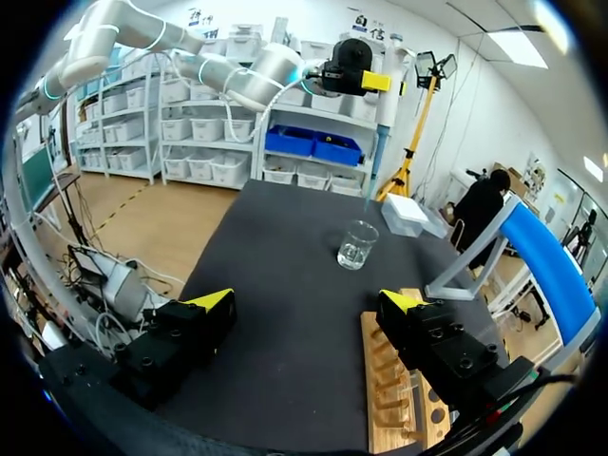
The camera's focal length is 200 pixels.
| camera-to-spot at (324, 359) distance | 23.6 cm. |
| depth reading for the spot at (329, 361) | 23.3 cm. |
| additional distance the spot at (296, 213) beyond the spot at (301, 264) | 14.4 cm. |
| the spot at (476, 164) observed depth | 206.2 cm. |
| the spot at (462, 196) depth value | 190.7 cm. |
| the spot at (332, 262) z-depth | 40.1 cm. |
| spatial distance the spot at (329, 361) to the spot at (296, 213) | 37.2 cm. |
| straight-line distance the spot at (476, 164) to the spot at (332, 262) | 306.0 cm. |
